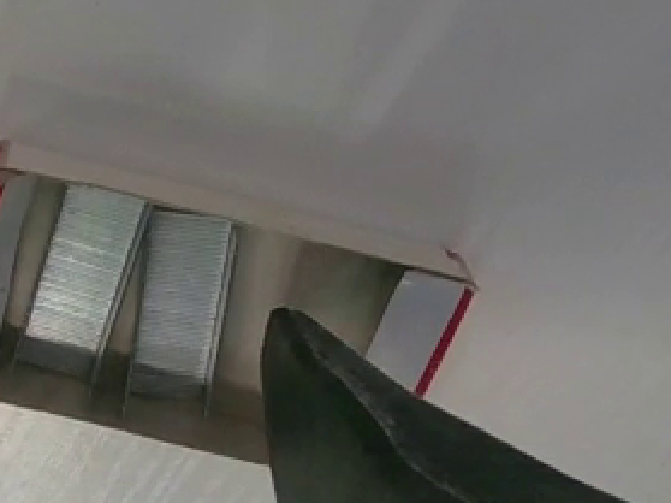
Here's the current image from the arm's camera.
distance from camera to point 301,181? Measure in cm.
It's roughly 14.8 centimeters from the lens.
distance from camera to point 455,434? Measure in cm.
It's roughly 10.2 centimeters from the lens.
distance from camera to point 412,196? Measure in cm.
It's roughly 15.2 centimeters from the lens.
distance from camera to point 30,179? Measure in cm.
It's roughly 13.8 centimeters from the lens.
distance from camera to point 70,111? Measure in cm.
It's roughly 13.9 centimeters from the lens.
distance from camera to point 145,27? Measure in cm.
It's roughly 13.5 centimeters from the lens.
